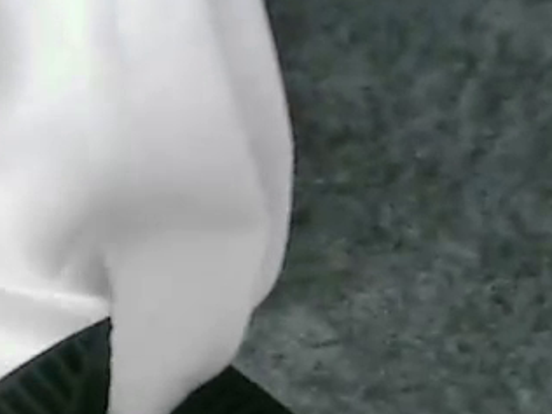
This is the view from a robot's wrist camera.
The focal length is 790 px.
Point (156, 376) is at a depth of 4.6 inches.
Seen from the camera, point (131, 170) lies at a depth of 4.3 inches.
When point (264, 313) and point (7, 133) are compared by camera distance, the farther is point (264, 313).
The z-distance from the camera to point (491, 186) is 4.7 inches.
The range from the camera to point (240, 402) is 4.4 inches.
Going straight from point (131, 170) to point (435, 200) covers 1.8 inches.
